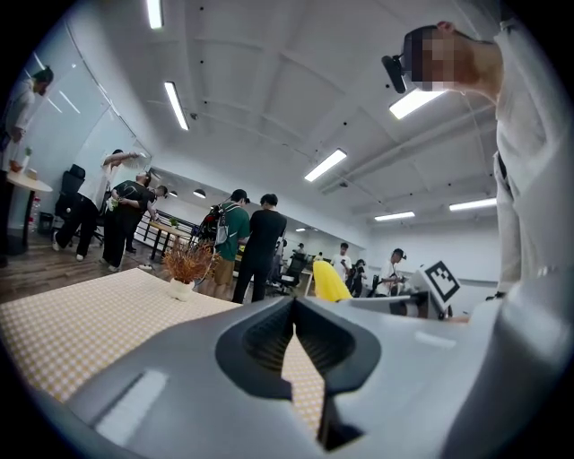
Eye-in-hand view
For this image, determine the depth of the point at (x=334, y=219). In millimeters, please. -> I'd estimate 4292 mm.
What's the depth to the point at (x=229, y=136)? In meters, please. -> It's 2.974 m away.
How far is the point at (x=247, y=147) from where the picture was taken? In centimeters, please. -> Around 331.0 cm.
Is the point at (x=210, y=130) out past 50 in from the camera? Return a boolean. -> true
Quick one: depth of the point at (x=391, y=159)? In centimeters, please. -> It's roughly 209.0 cm from the lens.
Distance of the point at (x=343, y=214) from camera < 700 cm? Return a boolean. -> true
